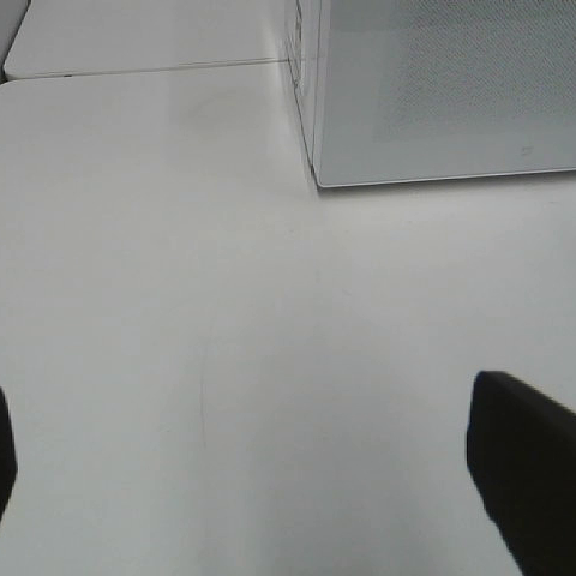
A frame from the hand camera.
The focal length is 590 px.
Question: Robot, how far forward along the gripper's axis is the microwave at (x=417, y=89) from your fingertips? Tell me briefly.
Answer: Something like 357 mm.

Question: up/down in my cam frame to face the microwave
Tell me briefly.
Answer: Up, in the camera frame.

Question: How far must I translate sideways so my jaws align with the microwave? Tell me briefly.
Answer: 141 mm right, approximately.

